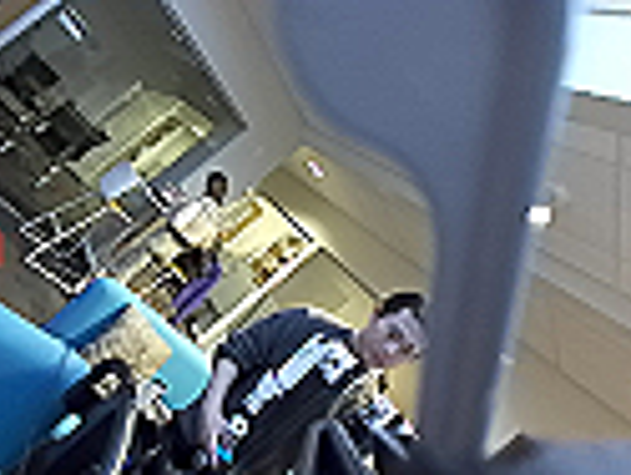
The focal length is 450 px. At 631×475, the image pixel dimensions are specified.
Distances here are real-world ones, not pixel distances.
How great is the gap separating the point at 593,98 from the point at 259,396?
6.379 ft

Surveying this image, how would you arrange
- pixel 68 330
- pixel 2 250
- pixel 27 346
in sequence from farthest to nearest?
pixel 2 250 → pixel 68 330 → pixel 27 346

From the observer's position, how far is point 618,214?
244.9 cm

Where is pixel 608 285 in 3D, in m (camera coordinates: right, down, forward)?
(1.732, 0.289, 2.884)

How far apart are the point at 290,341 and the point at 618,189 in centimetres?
182.2

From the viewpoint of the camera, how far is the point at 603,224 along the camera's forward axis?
257.9 cm

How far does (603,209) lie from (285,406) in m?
2.009

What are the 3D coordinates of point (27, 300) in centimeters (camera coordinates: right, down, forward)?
(-209.6, 46.0, 309.1)

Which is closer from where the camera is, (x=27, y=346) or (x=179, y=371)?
(x=27, y=346)

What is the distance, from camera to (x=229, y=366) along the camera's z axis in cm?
154.2

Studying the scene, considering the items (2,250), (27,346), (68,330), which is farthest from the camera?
(2,250)

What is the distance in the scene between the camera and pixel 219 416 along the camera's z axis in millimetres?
1471

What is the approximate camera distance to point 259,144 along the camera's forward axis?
16.613 feet

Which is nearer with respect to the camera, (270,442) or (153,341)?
(270,442)

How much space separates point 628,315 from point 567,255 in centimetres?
45.7

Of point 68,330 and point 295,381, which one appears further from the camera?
point 68,330

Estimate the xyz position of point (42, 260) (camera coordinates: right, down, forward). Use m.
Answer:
(-2.411, 0.199, 3.778)

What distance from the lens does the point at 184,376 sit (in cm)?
239.2

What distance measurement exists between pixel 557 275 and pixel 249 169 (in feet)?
10.532

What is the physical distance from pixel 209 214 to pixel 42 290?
149.2 cm

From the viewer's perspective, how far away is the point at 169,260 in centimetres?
396.9

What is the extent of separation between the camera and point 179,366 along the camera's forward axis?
2372mm

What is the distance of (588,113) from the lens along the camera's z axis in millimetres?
2237
